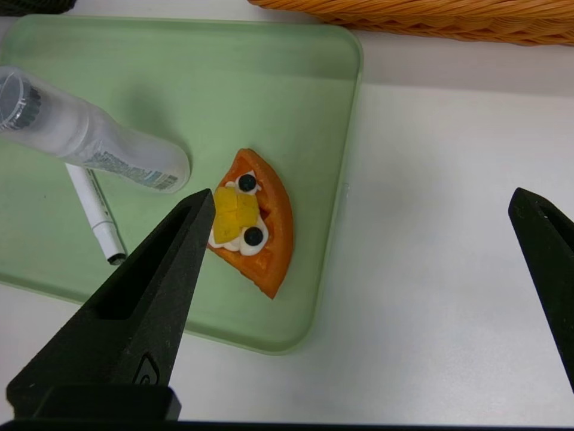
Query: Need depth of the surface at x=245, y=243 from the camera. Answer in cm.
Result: 27.6 cm
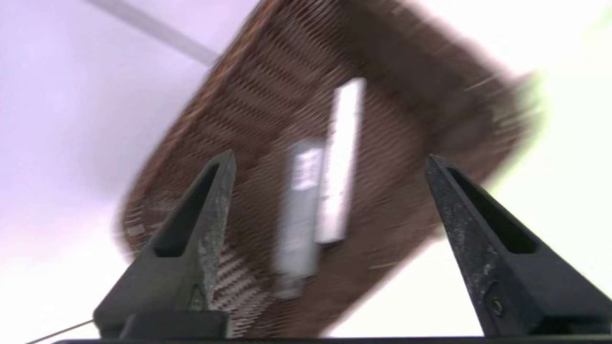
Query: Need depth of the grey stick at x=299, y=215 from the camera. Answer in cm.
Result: 29.2 cm
